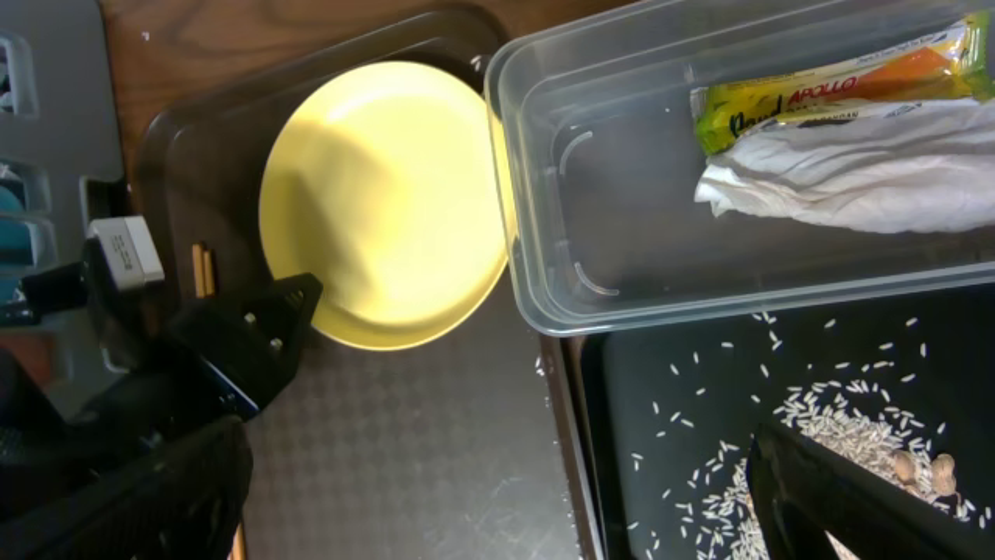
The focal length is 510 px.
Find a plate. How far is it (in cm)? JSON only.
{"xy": [381, 212], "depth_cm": 34.6}
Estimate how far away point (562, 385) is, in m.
0.310
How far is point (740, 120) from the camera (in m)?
0.271
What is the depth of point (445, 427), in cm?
33.2
